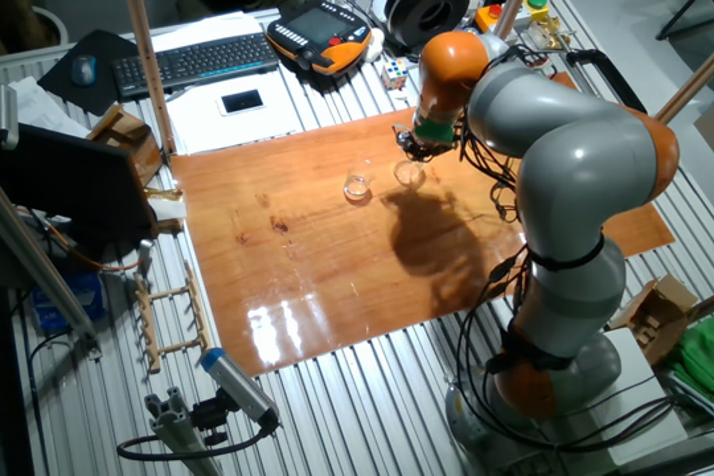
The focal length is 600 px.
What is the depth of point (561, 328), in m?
0.90
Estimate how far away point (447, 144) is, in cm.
137.8
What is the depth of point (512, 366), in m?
0.96
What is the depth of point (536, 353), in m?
0.93
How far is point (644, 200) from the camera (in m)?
0.78
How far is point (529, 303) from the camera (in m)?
0.93
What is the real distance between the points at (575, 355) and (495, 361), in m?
0.13
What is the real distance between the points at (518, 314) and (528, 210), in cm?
23.0
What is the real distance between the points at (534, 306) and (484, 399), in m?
0.32
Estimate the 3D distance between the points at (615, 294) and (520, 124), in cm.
28.1
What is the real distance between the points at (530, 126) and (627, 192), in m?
0.19
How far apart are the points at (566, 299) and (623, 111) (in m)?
0.27
